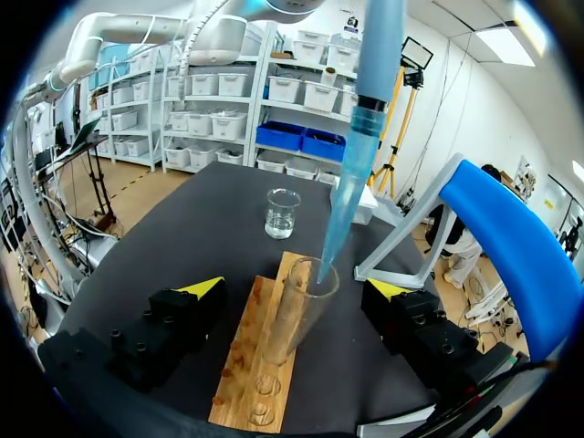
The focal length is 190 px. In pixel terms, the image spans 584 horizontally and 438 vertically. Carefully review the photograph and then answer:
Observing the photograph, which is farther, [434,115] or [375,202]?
[434,115]

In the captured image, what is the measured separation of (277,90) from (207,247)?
5.324ft

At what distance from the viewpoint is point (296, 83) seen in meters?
1.411

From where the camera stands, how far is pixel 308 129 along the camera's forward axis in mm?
2063

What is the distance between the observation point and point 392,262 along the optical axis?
38.7cm

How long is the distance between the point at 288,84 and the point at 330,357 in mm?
1800

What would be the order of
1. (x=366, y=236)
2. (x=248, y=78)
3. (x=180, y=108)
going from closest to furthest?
(x=366, y=236) < (x=248, y=78) < (x=180, y=108)

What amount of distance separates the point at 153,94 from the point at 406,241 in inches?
113.95

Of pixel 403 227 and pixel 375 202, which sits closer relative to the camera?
pixel 403 227

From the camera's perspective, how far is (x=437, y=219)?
1.198 m

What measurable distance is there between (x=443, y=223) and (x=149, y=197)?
7.288 ft

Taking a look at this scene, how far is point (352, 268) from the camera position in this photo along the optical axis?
355mm

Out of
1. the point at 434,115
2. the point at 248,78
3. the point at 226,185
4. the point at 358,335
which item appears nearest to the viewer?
the point at 358,335

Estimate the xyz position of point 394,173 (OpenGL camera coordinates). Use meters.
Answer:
(1.260, 0.504, -2.198)

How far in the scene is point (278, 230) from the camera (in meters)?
0.373

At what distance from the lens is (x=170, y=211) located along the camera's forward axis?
1.251 feet

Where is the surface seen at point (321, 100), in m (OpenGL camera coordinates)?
(0.214, 0.936, -1.401)

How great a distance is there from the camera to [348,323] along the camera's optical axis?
0.255 metres

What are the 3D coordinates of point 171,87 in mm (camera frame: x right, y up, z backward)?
(-1370, 1384, -1436)

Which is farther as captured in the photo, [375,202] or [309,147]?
[309,147]

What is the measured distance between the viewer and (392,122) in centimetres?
184.6

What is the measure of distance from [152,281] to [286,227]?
0.272m

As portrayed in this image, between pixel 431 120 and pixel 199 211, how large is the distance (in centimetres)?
257.3
